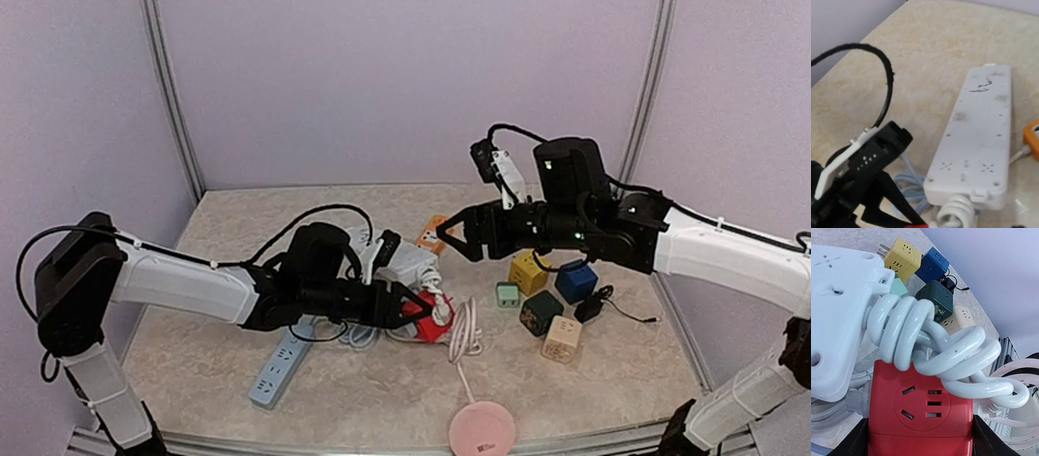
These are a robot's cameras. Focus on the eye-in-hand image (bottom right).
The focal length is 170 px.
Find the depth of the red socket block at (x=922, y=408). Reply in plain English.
Approximately 8.3 centimeters.
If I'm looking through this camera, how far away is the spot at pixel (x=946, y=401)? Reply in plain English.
I'd say 8.4 centimeters.
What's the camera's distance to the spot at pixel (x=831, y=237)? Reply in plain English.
The camera is 23.9 centimeters from the spot at pixel (x=831, y=237).
